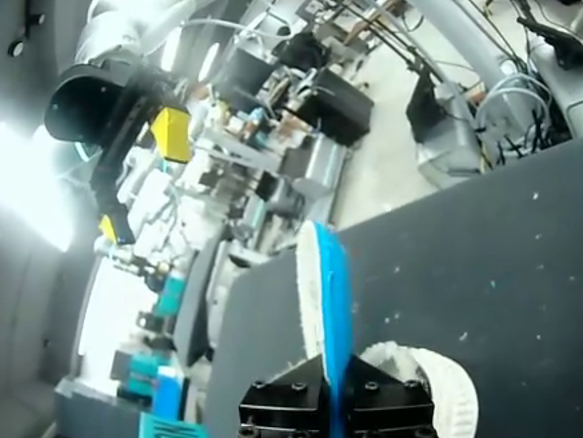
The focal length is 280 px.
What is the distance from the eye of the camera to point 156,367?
156.4cm

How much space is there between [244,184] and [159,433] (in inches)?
156.50

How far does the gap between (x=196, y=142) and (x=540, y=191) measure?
2.177 meters

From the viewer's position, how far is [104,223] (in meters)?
0.210

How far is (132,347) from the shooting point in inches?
177.33

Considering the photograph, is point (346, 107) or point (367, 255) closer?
point (367, 255)

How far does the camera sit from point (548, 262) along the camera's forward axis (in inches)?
4.14

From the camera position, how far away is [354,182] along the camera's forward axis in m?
1.958

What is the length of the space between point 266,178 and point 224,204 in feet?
5.903

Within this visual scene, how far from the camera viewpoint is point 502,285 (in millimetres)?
128

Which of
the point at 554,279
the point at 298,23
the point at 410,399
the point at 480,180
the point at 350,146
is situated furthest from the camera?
the point at 298,23

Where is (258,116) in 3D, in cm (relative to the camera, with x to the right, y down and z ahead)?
(-32.4, -92.9, 244.4)

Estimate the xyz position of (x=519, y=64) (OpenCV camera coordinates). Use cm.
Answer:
(73.9, -59.0, 63.1)

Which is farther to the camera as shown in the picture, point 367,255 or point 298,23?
point 298,23

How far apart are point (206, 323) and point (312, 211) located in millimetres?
1241

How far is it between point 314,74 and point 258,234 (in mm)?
1941

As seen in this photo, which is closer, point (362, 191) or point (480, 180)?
point (480, 180)

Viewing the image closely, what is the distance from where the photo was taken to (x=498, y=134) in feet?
2.306

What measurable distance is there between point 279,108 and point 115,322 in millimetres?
4975

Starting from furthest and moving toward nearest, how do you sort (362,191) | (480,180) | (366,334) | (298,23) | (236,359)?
(298,23) > (362,191) > (236,359) > (366,334) > (480,180)

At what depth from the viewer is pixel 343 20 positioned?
3.539m

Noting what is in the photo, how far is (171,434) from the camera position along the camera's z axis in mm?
412

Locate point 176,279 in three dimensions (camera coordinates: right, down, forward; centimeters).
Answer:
(-117.0, 56.4, 263.0)
